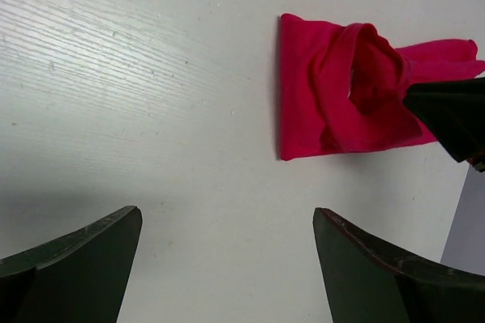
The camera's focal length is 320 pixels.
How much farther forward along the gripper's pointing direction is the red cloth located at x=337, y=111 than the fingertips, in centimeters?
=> approx. 19.3 cm
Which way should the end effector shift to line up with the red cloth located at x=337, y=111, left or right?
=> right
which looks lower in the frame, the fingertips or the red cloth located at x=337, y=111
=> the fingertips
